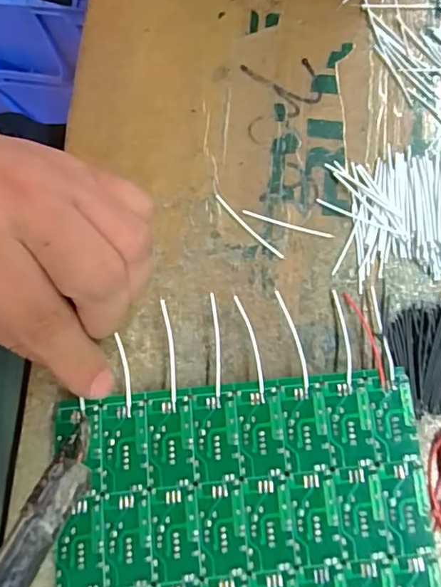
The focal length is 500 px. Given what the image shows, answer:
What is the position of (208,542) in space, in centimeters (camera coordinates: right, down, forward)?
(-0.4, 10.3, 21.7)

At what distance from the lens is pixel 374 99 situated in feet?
0.816

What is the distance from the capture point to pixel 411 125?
24.7 cm

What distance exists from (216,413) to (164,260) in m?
0.077

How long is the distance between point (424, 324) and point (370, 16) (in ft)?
0.547

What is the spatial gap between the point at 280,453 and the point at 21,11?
0.628 meters

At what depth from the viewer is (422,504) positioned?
21.1cm

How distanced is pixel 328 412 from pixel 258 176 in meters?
0.119

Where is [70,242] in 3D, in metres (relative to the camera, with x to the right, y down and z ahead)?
(-0.054, -0.019, 0.187)

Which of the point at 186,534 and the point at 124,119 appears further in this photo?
the point at 124,119

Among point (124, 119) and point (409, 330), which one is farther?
point (124, 119)

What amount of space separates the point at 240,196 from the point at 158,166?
0.044m

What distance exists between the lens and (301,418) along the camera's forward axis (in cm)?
22.2

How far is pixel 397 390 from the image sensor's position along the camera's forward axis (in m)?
0.220

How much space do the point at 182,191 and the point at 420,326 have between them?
133mm

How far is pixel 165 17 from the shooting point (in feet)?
0.858

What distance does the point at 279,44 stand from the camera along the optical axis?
10.09 inches

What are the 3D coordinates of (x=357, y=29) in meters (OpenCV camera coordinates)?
(0.074, -0.142, 0.254)

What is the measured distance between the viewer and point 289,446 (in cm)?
22.0

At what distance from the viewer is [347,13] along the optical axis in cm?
25.5

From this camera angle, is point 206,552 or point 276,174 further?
point 276,174
